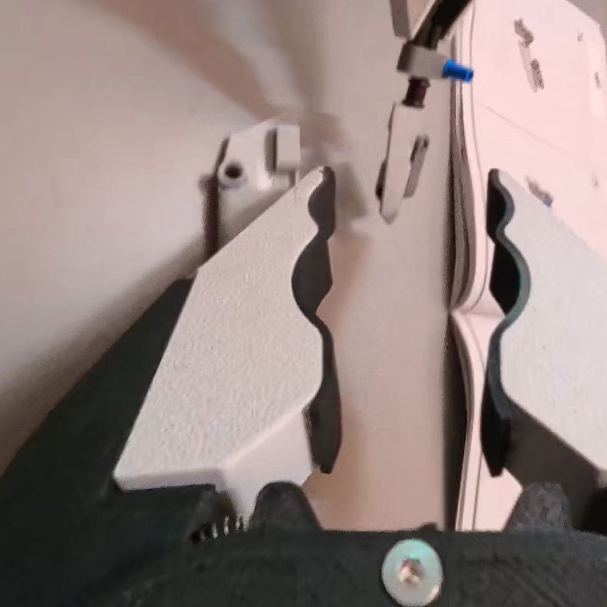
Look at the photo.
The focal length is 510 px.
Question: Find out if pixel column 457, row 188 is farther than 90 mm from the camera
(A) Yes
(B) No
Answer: (A) Yes

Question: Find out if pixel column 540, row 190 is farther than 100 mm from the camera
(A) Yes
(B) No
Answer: (A) Yes

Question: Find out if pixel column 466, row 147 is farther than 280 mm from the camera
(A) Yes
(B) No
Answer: (B) No

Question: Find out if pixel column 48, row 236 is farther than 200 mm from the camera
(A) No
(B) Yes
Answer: (A) No

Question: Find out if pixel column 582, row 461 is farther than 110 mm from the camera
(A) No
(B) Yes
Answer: (A) No

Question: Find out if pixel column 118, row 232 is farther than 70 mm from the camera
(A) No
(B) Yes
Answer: (B) Yes

